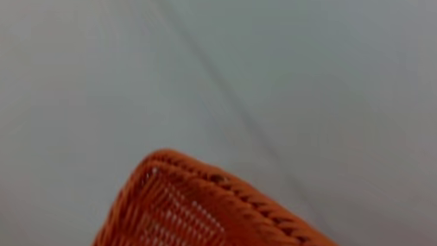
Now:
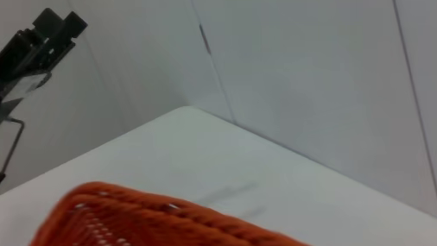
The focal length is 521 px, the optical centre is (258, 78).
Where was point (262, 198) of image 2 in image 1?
out of view
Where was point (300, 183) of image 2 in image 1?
out of view
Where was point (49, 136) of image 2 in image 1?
out of view
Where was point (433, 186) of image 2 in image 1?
out of view
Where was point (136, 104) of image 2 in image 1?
out of view
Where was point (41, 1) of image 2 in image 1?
out of view
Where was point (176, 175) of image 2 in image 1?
out of view
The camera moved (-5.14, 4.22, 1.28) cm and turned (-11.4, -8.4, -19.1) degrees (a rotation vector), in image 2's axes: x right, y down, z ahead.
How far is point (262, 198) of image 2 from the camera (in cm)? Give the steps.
In image 1: out of view, so can't triangulate
Depth: about 57.9 cm
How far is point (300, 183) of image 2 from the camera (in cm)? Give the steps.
In image 1: out of view, so can't triangulate
Depth: about 58.6 cm
